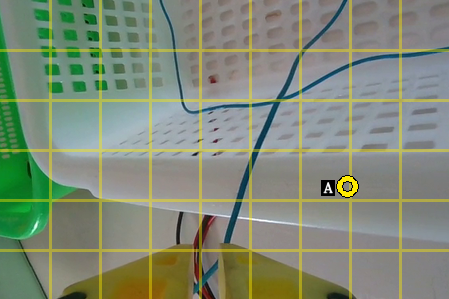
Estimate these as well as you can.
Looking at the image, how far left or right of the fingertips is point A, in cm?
3.4 right
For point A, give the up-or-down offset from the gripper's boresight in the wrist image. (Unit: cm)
2.9 up
